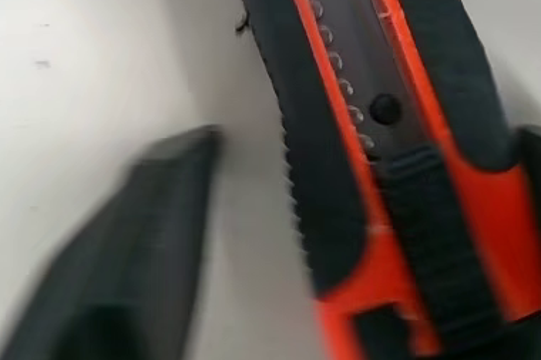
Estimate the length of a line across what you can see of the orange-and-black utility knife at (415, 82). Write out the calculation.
True size: about 3.3 cm
Opposite edges: (282, 118), (487, 64)
Size in the image = sqrt((487 - 282)^2 + (118 - 64)^2) = 212 px
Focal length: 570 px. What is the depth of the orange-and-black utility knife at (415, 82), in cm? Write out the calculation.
Depth = focal length * true size / size in the image = 570 * 3.3 / 212 = 8.9 cm
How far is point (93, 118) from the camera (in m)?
0.100
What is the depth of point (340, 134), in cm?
8.7
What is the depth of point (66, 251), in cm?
6.9
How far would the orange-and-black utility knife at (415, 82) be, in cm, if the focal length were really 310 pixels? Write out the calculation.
Depth = focal length * true size / size in the image = 310 * 3.3 / 212 = 4.8 cm
